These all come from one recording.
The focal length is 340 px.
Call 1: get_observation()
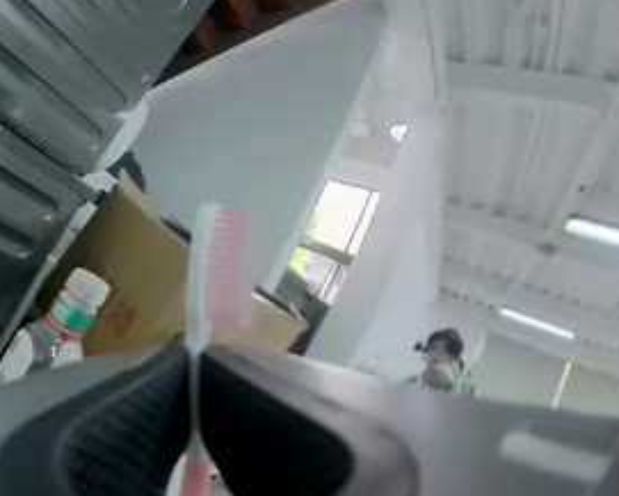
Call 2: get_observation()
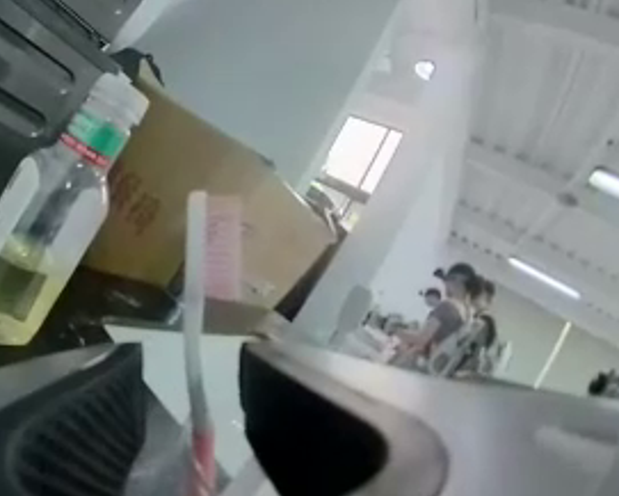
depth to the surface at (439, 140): 7 feet
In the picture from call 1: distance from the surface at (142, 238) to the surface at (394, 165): 6 feet
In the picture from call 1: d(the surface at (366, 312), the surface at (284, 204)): 3 feet
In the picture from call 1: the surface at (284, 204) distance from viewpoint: 5 feet
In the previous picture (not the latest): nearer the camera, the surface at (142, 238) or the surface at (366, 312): the surface at (142, 238)
